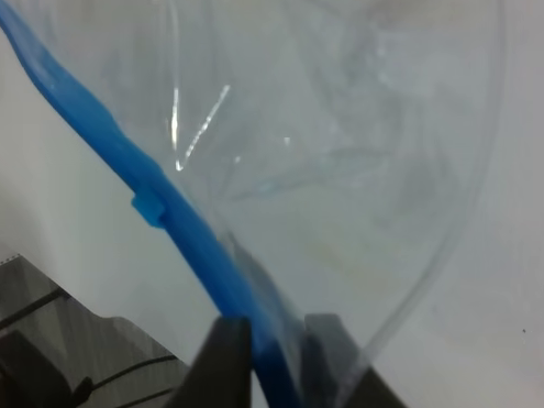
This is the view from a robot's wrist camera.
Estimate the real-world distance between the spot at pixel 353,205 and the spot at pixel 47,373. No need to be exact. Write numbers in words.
Thirty-four centimetres
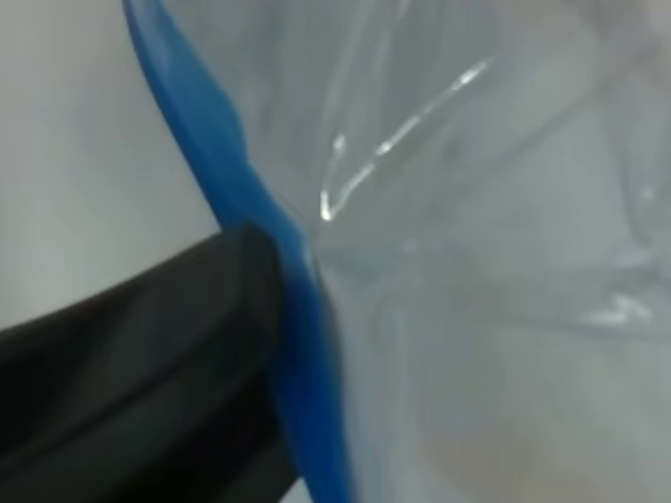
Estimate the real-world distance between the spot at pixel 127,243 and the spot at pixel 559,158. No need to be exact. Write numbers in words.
Twenty centimetres
